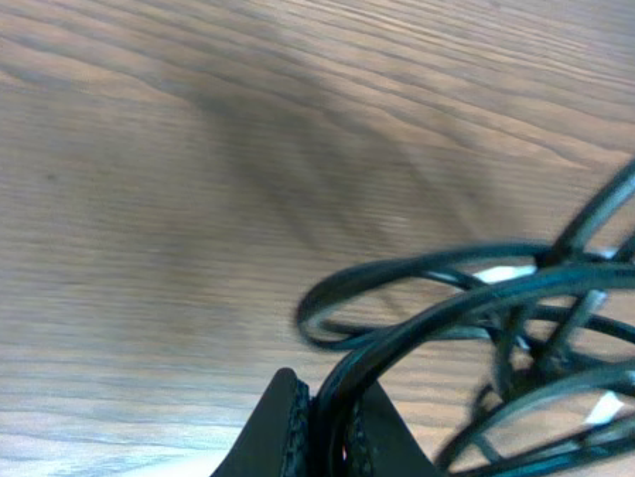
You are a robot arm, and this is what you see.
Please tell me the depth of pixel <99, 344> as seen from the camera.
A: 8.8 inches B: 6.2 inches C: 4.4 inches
A
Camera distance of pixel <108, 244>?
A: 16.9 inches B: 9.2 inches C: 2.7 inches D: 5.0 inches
B
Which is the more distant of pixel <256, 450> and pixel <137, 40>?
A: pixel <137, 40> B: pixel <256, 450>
A
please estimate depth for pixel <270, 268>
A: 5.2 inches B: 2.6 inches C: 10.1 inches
C
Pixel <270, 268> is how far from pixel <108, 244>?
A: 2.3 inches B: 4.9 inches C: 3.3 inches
C
